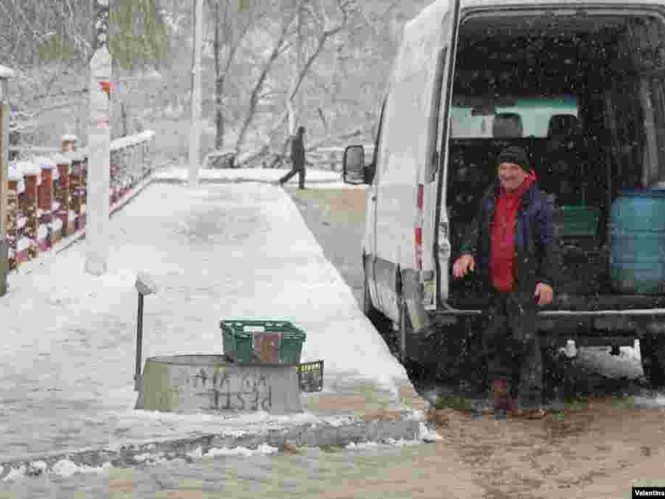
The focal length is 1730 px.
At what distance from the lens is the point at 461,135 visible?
1264 centimetres

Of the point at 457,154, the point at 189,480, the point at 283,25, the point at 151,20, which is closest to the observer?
the point at 189,480

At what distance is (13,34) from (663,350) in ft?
50.4

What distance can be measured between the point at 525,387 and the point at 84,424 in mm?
2782

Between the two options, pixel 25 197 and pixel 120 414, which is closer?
pixel 120 414

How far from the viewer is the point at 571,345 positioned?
10273mm

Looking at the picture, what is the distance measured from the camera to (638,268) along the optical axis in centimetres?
1064

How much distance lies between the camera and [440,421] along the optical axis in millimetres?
9762

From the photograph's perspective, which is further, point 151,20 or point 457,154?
point 151,20

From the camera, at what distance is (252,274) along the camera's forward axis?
17708mm

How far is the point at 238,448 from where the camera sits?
329 inches

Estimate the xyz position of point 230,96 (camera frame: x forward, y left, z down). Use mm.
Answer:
(78153, 4622, -6933)

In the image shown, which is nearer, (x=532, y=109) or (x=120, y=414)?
(x=120, y=414)

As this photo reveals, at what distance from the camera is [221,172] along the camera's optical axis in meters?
54.0

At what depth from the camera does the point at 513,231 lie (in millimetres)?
9979

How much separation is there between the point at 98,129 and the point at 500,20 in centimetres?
661

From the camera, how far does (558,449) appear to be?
8.85m

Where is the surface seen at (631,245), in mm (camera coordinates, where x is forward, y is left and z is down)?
(10740, -1862, -27)

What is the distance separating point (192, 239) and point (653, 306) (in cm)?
1297

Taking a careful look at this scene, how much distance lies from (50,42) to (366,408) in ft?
53.4

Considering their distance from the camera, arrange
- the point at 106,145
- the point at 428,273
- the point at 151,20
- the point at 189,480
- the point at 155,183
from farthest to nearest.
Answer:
the point at 155,183 > the point at 151,20 > the point at 106,145 > the point at 428,273 > the point at 189,480

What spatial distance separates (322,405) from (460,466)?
1.31 meters

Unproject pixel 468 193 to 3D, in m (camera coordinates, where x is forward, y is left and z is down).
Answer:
(12.53, -0.98, -0.40)
